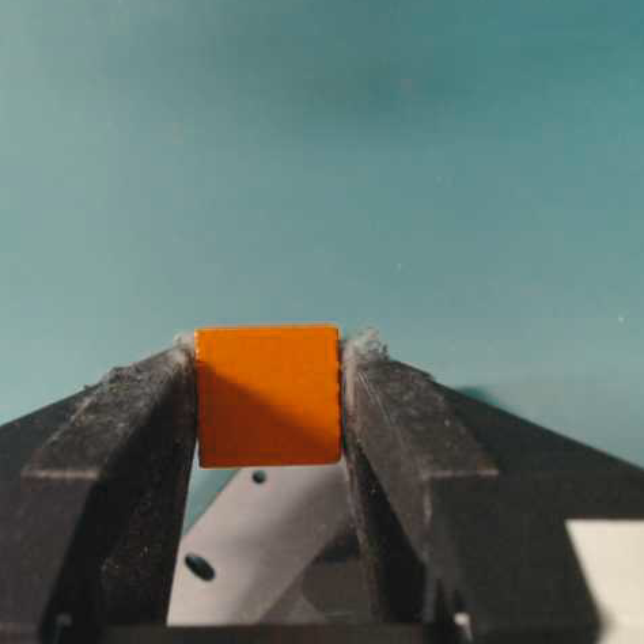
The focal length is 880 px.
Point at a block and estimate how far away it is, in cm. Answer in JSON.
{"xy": [268, 379], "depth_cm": 15.4}
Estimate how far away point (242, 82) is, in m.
0.309
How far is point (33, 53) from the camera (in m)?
0.316
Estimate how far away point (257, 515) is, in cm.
28.2
